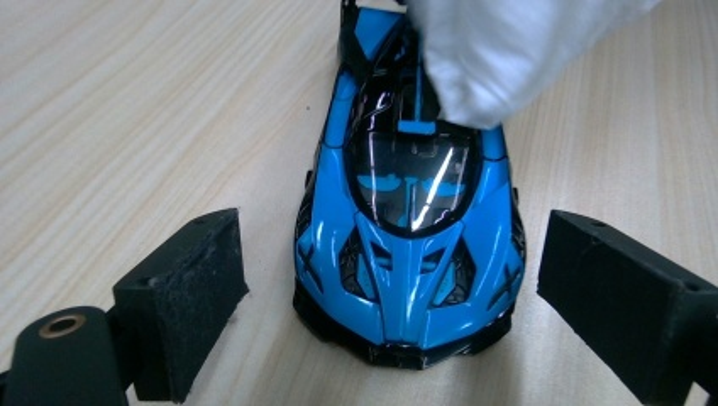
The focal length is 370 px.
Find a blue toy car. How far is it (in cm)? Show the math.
Location: (410, 252)
Endpoints: (311, 171), (519, 216)
Span in the image = sqrt((519 - 311)^2 + (216 - 171)^2) = 213 px
Real span ≈ 6.2 cm
Distance = focal length * real span / span in the image = 370 * 6.2 / 213 = 10.8 cm
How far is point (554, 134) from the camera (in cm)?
15.7
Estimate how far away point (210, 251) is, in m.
0.08
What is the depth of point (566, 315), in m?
0.09
